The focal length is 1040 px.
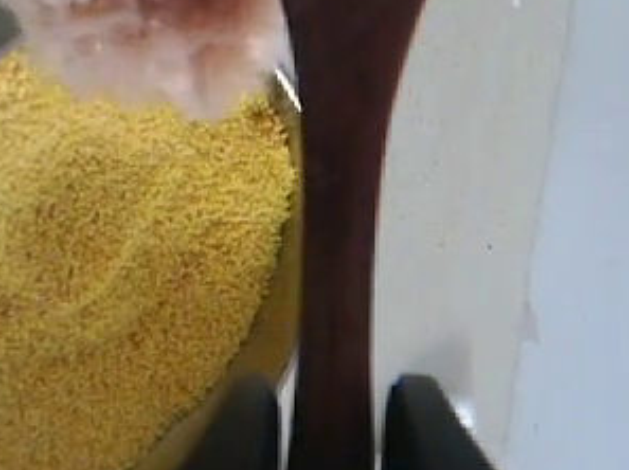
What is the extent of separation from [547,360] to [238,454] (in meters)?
0.490

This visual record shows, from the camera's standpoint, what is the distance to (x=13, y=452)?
9.93 inches

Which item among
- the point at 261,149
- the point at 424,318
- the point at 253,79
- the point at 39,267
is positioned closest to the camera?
the point at 253,79

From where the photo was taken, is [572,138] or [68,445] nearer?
[68,445]

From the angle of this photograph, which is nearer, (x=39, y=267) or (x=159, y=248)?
(x=39, y=267)

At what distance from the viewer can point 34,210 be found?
0.243 metres

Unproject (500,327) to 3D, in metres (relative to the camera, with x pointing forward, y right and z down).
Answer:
(0.553, 0.098, 0.049)

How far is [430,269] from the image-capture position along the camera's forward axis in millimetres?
475

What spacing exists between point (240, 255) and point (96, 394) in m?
0.051

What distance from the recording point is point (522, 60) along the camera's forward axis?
0.487 meters

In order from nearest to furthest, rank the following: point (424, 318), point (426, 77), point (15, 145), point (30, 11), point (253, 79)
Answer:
1. point (30, 11)
2. point (253, 79)
3. point (15, 145)
4. point (426, 77)
5. point (424, 318)

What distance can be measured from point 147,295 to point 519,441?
371mm

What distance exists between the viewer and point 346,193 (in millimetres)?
100

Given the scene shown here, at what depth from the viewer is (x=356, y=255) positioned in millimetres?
101

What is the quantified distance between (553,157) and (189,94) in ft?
1.295

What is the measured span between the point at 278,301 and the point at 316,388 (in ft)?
0.629

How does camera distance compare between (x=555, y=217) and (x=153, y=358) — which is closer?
(x=153, y=358)

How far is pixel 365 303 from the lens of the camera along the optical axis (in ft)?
0.332

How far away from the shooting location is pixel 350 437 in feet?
0.330

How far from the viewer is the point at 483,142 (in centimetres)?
48.2

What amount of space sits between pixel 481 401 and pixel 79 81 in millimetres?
432

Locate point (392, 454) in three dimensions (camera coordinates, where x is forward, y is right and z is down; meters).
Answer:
(0.105, 0.008, 0.022)

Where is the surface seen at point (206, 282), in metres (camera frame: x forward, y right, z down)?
(0.281, -0.029, 0.013)
